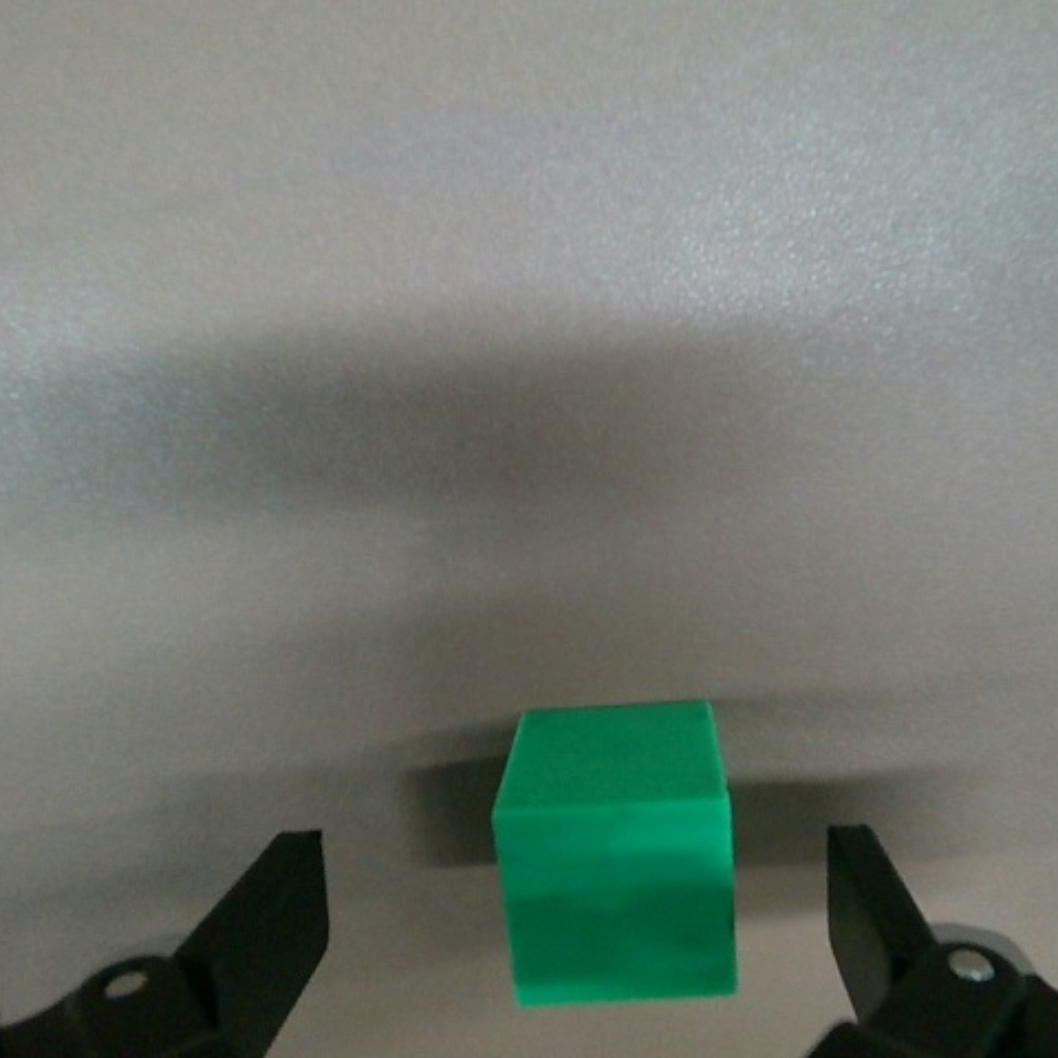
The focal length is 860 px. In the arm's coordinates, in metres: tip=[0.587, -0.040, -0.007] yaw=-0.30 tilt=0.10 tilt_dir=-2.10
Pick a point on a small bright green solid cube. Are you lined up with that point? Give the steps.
Small bright green solid cube: pixel (611, 821)
Going straight down, the gripper lands at: (577, 842)
Gap right in the image ≈ 0.008 m
Gap up in the image ≈ 0.025 m
Image right, in the arm's axes = (cos(yaw), sin(yaw)) = (cos(-0.30), sin(-0.30)) = (0.955, -0.296)
Image up, in the arm's axes = (-sin(yaw), cos(yaw)) = (0.296, 0.955)
Move = gap right × image right + gap up × image up = 0.008 × (0.955, -0.296) + 0.025 × (0.296, 0.955) = (0.015, 0.022) m
New position = tip + move = (0.587, -0.040) + (0.015, 0.022) = (0.602, -0.018) m
Length of the move = √(0.015² + 0.022²) = 0.027 m
Lined up (within 0.02 m)? 0.027 ≥ 0.02, so no
